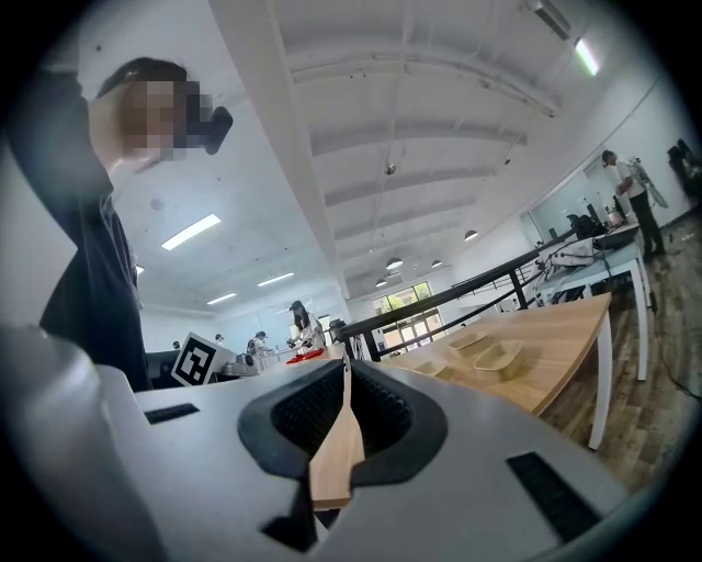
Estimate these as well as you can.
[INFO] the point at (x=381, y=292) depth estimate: 24.6 ft
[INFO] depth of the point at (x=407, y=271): 24.9 ft
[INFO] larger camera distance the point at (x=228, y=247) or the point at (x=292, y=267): the point at (x=292, y=267)
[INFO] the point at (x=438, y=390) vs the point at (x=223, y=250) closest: the point at (x=438, y=390)
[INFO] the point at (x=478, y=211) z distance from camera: 16.1 ft
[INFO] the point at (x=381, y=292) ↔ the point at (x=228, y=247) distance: 20.1 ft
